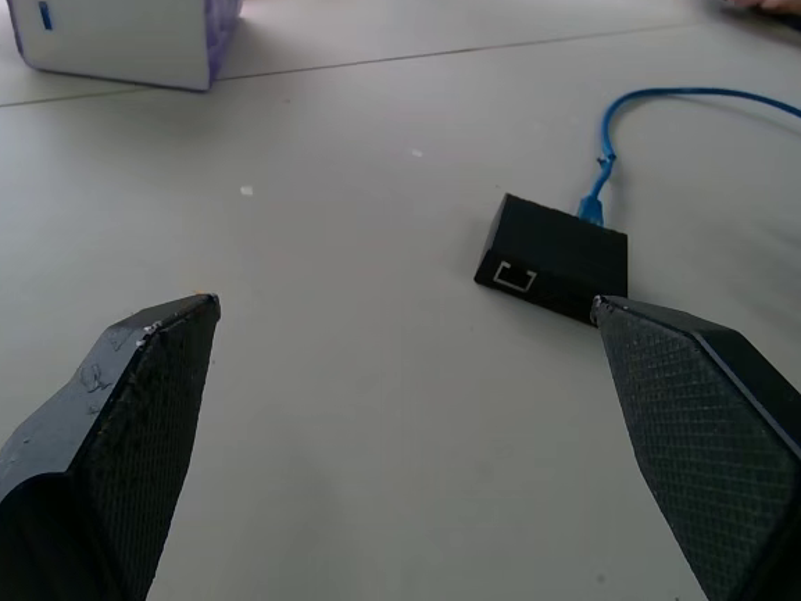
<question>Please report the distance between the lens and the small black box. Roughly is fine. Say it as you would aloud.</question>
<answer>Eight inches</answer>
<question>How wide is the small black box, for grasping purposes? Roughly is fine. Say it as you would aloud.</question>
<answer>Two inches</answer>
